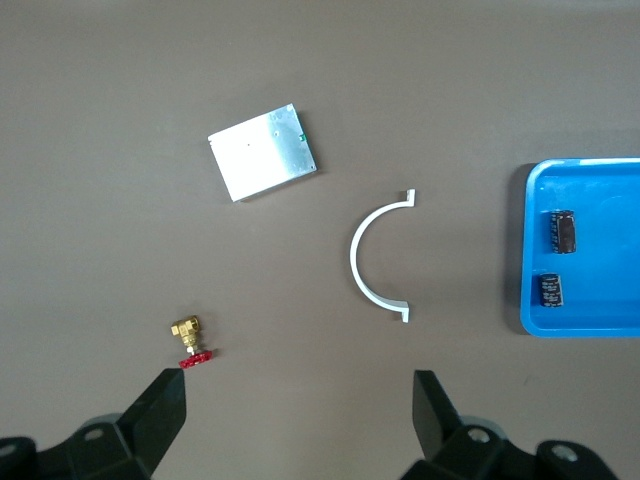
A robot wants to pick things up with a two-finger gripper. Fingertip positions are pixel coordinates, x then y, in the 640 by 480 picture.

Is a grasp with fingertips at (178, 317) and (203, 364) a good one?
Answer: Yes

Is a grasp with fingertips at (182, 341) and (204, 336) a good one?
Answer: Yes

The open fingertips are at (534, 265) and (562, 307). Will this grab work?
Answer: Yes

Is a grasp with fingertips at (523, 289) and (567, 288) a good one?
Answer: No

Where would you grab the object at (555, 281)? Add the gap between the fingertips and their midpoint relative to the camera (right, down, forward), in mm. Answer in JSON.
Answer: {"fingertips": [[538, 265], [555, 309]], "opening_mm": 75, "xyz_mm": [344, 67, 592]}

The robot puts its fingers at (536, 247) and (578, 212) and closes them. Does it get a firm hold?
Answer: Yes

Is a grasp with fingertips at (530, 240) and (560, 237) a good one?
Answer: No

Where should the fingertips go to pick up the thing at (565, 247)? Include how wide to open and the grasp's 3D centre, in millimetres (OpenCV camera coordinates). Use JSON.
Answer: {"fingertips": [[552, 257], [562, 205]], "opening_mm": 80, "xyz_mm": [353, -19, 581]}

